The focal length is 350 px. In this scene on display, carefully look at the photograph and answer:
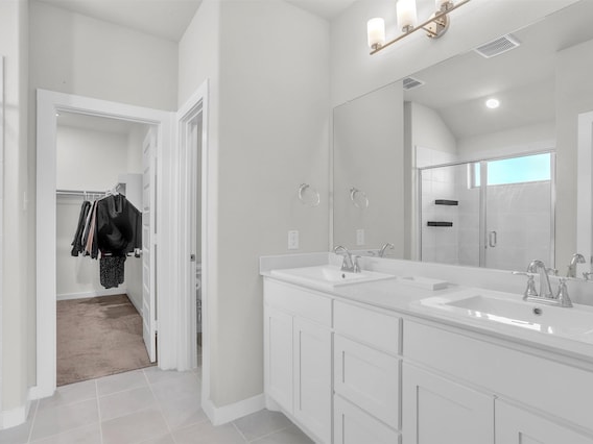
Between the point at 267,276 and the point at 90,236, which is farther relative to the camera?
the point at 90,236

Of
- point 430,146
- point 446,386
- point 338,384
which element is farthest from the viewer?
point 430,146

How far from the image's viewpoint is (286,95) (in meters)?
2.32

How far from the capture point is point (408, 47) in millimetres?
1946

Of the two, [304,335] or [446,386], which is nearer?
[446,386]

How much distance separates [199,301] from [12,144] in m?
2.12

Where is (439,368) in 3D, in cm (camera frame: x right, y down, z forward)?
(47, 48, 116)

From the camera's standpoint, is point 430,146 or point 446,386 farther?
point 430,146

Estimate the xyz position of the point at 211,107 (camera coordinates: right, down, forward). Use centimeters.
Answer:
(-51, -69, 215)

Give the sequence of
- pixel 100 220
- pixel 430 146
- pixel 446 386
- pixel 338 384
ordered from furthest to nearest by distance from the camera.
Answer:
pixel 100 220 → pixel 430 146 → pixel 338 384 → pixel 446 386

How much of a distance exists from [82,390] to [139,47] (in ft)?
8.26

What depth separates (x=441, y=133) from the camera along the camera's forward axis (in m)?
1.84

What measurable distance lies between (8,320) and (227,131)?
5.40 feet

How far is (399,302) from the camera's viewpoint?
1.35m

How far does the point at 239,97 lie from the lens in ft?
6.97

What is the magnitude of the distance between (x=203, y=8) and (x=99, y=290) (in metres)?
4.50

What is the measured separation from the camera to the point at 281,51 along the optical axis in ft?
7.54

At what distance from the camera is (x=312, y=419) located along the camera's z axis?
5.69 ft

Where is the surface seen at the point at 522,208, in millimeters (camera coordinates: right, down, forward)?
(968, -56, 1500)

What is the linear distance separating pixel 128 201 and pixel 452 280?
4.09 m

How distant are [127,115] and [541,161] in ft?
8.61

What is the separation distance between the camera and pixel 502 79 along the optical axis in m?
1.56

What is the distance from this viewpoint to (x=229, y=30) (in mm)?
2082
